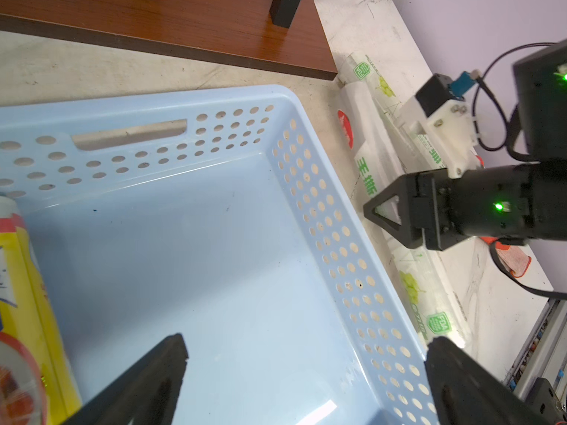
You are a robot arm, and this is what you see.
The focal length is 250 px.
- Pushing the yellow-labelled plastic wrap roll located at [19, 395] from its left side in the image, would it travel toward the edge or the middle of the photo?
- The middle
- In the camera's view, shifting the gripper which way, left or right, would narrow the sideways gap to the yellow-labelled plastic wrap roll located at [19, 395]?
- Left
